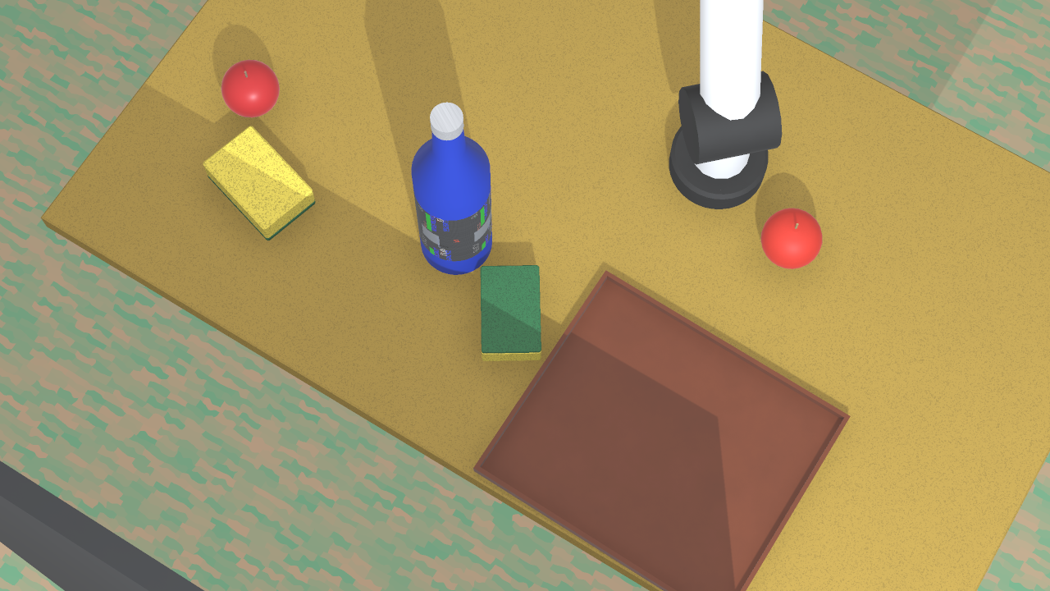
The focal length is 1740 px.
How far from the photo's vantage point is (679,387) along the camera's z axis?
1.80 metres

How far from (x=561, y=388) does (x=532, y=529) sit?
35.64 inches

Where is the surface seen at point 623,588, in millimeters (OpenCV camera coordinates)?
(148, 441, 2631)

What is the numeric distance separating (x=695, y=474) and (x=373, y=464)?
3.338 ft

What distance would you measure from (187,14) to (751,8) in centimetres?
155.4

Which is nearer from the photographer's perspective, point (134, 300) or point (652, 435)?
point (652, 435)

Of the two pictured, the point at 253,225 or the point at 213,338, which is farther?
the point at 213,338

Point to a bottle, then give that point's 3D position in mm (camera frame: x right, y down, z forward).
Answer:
[453,195], at (-68, -95, 1655)

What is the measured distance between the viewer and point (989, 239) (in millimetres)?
1858

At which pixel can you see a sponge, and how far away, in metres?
[259,182], 1.836 metres

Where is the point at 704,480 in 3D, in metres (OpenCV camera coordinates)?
(0.181, 0.187, 1.762)

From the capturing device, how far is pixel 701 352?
1809 mm

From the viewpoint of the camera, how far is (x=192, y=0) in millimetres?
2968

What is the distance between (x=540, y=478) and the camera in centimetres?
176.2

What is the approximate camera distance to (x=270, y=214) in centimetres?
182.4

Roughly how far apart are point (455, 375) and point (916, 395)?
1.561 ft

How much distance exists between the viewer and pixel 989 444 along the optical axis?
1781 millimetres

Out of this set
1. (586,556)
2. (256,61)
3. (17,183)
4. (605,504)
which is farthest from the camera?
(17,183)

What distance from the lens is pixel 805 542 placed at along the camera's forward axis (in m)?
1.75
